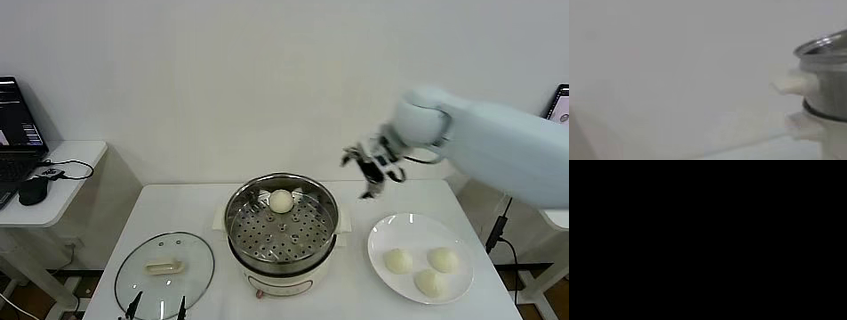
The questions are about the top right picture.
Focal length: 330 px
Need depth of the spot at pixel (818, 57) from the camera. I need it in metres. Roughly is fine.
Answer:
About 0.38m.
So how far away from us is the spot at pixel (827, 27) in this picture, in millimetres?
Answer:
About 720mm.
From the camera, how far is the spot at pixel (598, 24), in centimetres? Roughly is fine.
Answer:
About 73cm.
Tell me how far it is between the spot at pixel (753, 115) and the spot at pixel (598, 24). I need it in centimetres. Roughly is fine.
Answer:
About 40cm.
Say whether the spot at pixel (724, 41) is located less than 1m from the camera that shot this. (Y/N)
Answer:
Y.
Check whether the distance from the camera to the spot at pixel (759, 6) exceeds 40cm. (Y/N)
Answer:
Y.
